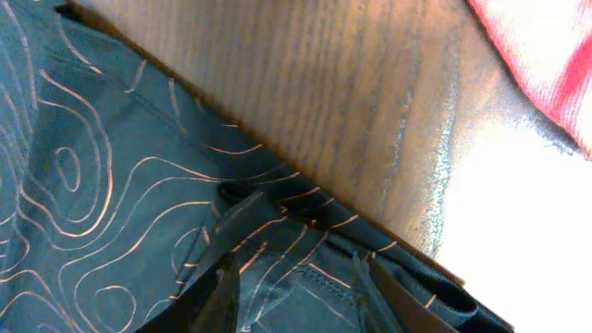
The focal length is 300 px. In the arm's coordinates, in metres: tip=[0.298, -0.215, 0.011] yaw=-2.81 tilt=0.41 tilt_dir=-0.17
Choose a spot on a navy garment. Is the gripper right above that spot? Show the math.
Navy garment: pixel (171, 235)
Where the gripper would land: (308, 251)
Offset right in the picture ≈ -0.072 m
Offset up in the picture ≈ -0.010 m (measured parallel to the ground, though from here the point appears above the landing spot)
Picture right, in the arm's axes = (cos(yaw), sin(yaw)) = (cos(-2.81), sin(-2.81)) = (-0.946, -0.326)
Picture up, in the arm's axes = (-sin(yaw), cos(yaw)) = (0.326, -0.946)
Move = offset right · picture right + offset up · picture up = -0.072 · (-0.946, -0.326) + (-0.010) · (0.326, -0.946) = (0.065, 0.033) m
New position = tip + move = (0.298, -0.215) + (0.065, 0.033) = (0.363, -0.182) m
Distance to move = √(0.065² + 0.033²) = 0.073 m
Lined up (within 0.02 m)? 0.073 ≥ 0.02, so no
